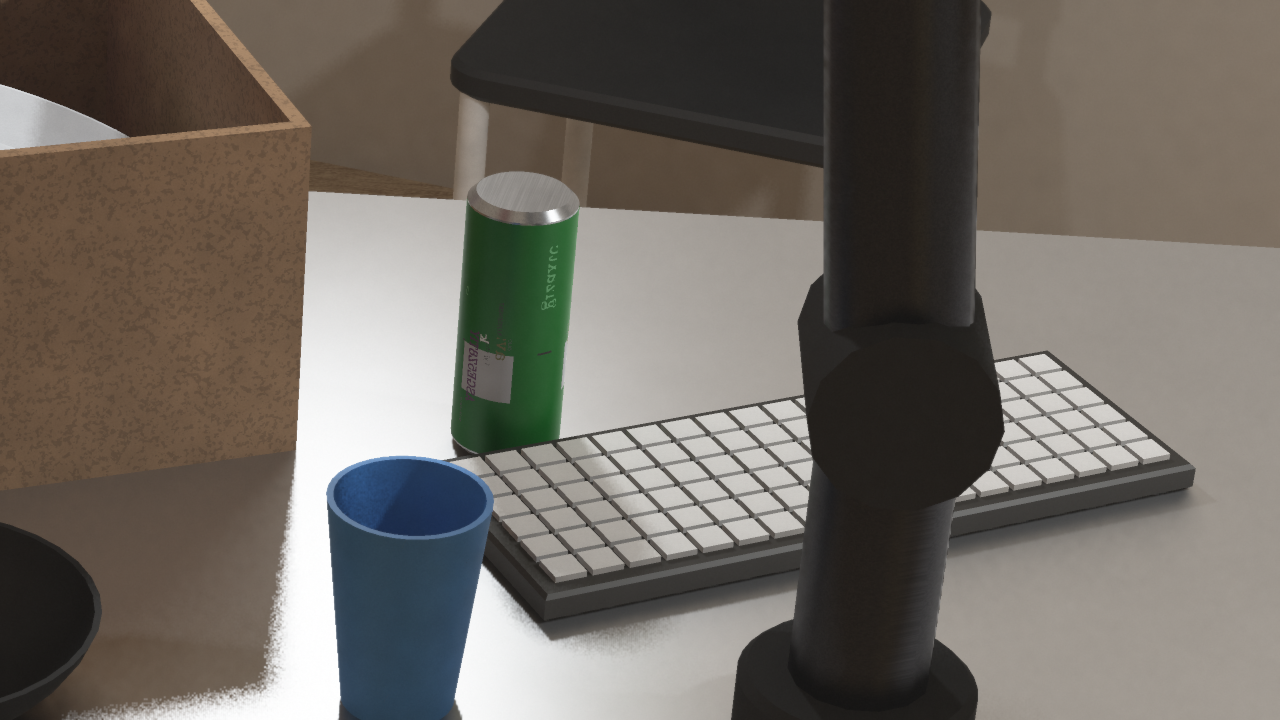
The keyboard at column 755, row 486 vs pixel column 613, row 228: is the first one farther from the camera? no
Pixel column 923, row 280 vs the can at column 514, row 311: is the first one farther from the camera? no
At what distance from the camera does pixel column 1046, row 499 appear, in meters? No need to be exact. around 1.7 metres
